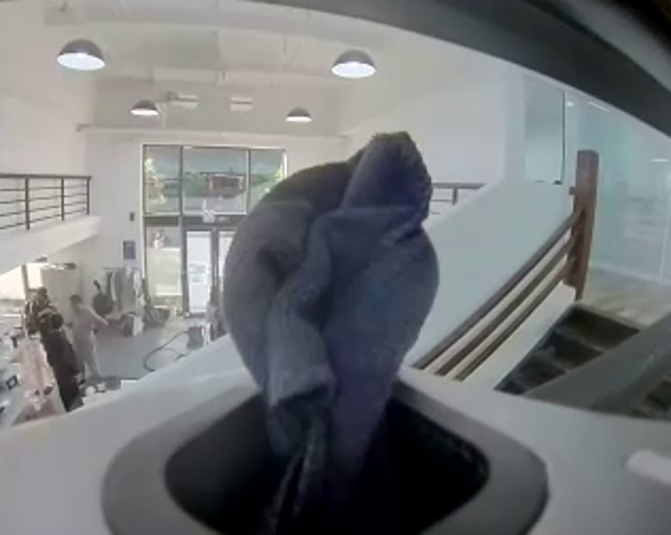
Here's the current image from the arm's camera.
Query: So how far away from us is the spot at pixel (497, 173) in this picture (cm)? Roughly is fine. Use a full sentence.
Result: Looking through the camera, the spot at pixel (497, 173) is about 245 centimetres away.
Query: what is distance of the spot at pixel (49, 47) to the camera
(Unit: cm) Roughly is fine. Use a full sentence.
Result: From the viewpoint of this photo, the spot at pixel (49, 47) is 250 centimetres away.
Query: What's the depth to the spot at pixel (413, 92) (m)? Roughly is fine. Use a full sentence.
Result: Seen from the camera, the spot at pixel (413, 92) lies at a depth of 3.36 metres.
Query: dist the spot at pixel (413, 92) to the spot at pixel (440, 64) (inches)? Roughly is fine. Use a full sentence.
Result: Going straight from the spot at pixel (413, 92) to the spot at pixel (440, 64) covers 22 inches.
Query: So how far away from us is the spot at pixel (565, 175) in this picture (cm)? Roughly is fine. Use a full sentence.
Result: Measured from the camera, the spot at pixel (565, 175) is 278 centimetres away.
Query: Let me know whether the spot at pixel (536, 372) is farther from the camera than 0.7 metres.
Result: Yes
